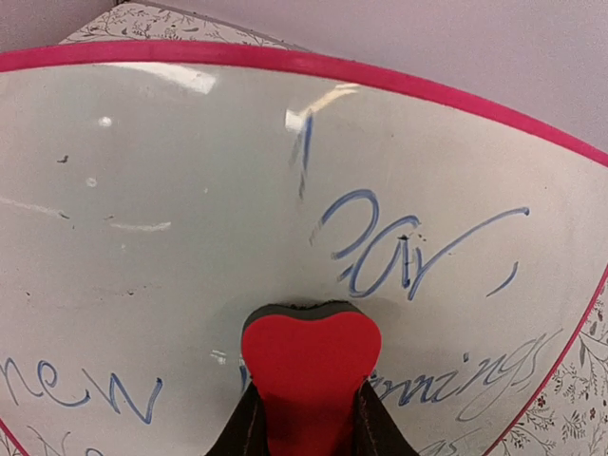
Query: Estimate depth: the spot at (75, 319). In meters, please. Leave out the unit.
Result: 0.096
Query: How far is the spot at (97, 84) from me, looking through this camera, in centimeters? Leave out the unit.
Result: 6.6
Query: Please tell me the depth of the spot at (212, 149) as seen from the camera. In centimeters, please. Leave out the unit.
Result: 8.1
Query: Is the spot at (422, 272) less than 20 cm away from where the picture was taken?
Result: yes
